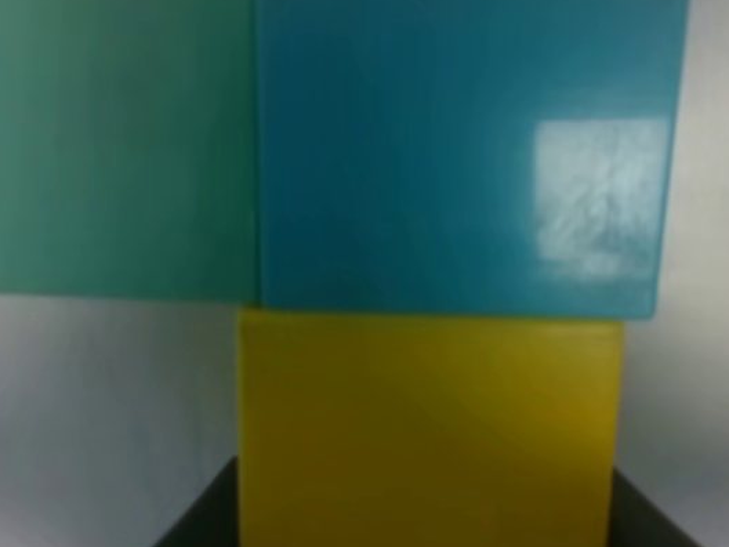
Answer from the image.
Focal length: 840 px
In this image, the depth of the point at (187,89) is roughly 8.9cm.
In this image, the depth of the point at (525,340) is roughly 8.7cm.
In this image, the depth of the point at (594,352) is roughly 8.7cm.
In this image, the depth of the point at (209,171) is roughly 9.0cm.
